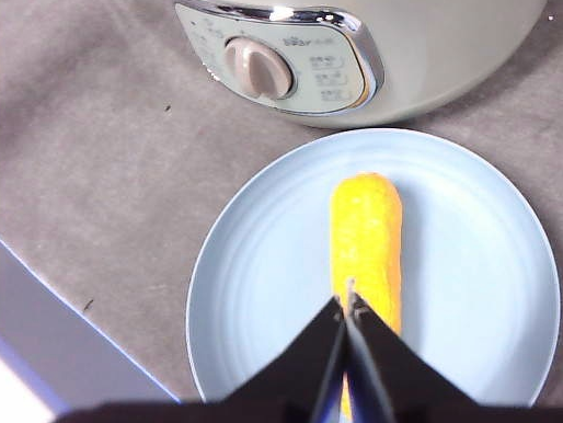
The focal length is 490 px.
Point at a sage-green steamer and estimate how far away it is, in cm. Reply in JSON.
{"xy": [447, 27], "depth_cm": 25.4}
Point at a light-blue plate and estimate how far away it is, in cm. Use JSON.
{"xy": [481, 279], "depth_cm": 27.2}
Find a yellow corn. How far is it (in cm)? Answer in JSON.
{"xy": [367, 239], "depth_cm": 25.6}
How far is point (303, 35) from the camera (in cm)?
24.5
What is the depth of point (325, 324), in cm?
10.9
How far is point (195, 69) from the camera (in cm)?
40.1
